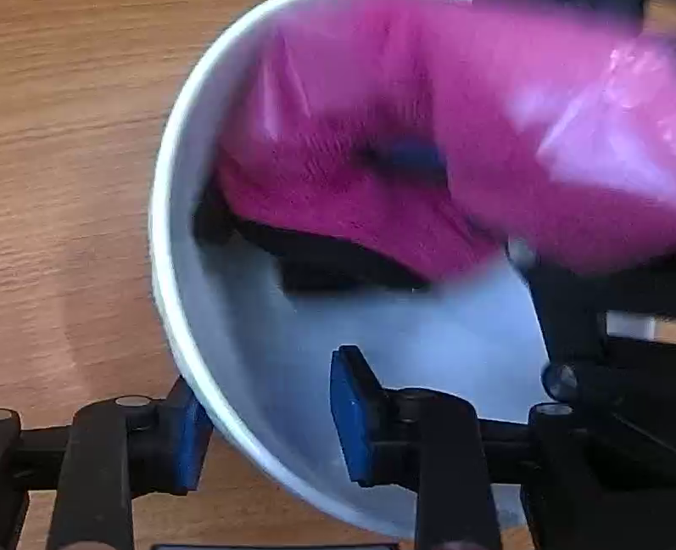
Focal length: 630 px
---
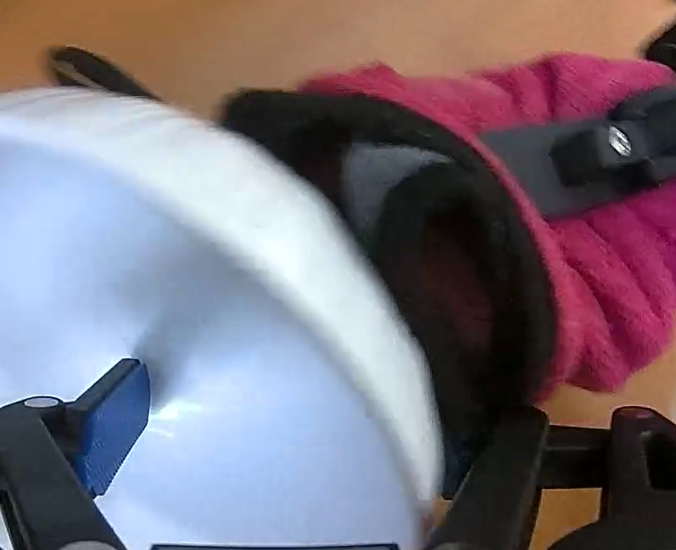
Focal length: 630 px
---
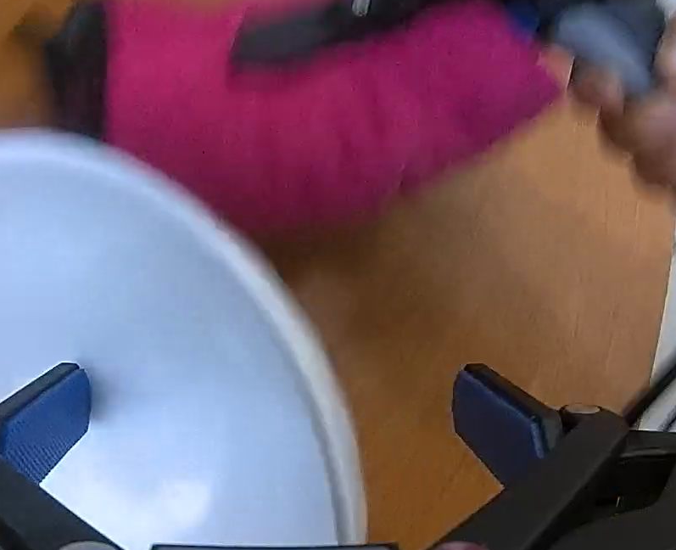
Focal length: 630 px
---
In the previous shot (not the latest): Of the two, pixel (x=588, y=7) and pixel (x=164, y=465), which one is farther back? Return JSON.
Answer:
{"result": "pixel (x=588, y=7)"}
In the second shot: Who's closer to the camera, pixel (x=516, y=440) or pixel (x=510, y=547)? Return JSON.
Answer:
{"result": "pixel (x=510, y=547)"}
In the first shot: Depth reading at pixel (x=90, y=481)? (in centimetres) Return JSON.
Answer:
{"result_cm": 7.8}
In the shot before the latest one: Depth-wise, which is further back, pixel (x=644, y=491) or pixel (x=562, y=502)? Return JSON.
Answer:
{"result": "pixel (x=562, y=502)"}
